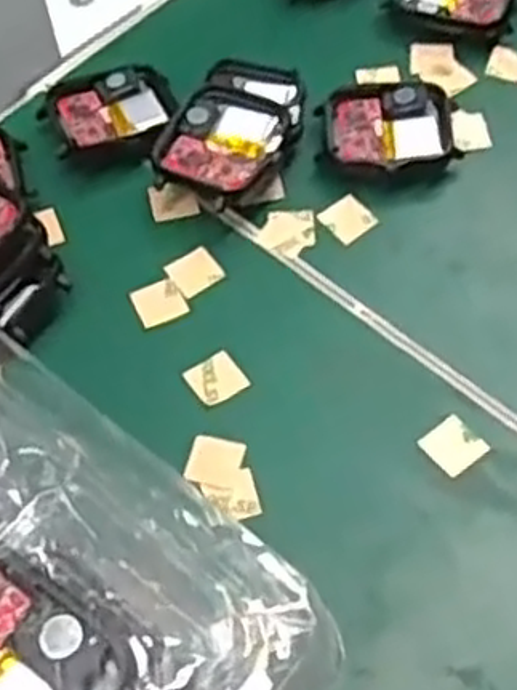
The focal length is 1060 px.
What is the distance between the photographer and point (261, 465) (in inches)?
12.27

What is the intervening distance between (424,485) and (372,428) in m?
0.024

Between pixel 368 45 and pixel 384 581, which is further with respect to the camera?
pixel 368 45

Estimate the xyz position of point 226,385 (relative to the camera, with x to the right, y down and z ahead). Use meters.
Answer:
(-0.010, 0.013, 0.327)

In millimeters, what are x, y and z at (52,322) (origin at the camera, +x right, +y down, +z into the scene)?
(-66, -7, 341)

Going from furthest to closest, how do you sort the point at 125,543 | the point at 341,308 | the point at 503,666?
the point at 341,308
the point at 503,666
the point at 125,543

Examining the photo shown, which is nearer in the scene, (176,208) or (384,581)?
(384,581)

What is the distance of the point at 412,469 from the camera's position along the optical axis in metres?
0.308

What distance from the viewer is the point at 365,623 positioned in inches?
11.23

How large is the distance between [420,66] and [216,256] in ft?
0.369

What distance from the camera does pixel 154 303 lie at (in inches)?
13.55

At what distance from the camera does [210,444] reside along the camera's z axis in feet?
1.033

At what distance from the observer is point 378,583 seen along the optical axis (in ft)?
0.954

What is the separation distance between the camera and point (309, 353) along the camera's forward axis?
33.1 centimetres

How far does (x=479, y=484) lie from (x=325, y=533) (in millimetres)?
47

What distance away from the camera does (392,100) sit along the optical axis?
377 millimetres

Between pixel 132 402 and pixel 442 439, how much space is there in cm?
9.4

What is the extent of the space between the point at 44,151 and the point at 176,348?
95 mm

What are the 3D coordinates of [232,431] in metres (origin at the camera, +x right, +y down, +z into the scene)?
(-0.008, 0.026, 0.318)

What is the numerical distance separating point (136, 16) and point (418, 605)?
0.827 feet

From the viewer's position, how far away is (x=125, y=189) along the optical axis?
0.370 metres

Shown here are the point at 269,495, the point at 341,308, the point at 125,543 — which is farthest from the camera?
the point at 341,308

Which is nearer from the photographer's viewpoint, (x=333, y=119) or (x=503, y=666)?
(x=503, y=666)
